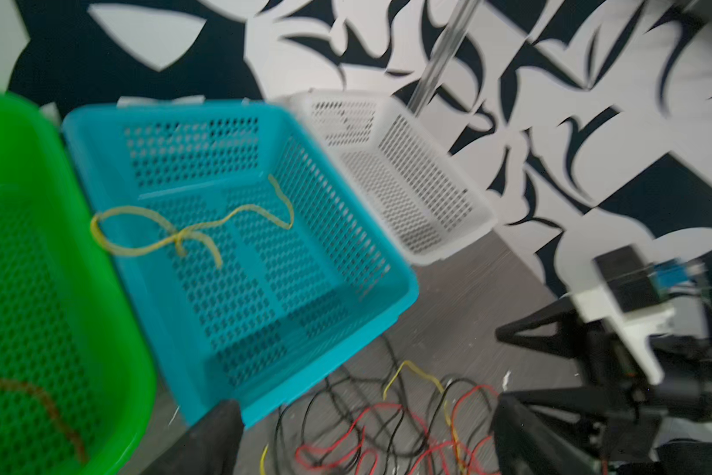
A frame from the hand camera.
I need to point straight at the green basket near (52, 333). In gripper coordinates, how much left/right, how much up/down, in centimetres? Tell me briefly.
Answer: Go 28.9 centimetres to the left and 9.9 centimetres down.
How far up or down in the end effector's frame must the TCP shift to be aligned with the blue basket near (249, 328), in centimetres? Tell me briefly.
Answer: Shift 14.5 centimetres down.
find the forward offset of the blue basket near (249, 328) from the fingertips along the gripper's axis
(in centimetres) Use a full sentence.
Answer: The along-axis distance from the fingertips to the blue basket near (249, 328) works out to 21.1 centimetres.
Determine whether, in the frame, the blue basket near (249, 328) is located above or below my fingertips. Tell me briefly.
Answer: In the frame, the blue basket near (249, 328) is above the fingertips.
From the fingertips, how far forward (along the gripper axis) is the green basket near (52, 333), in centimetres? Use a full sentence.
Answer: Along where the gripper points, the separation between its tips and the green basket near (52, 333) is 15.0 centimetres.
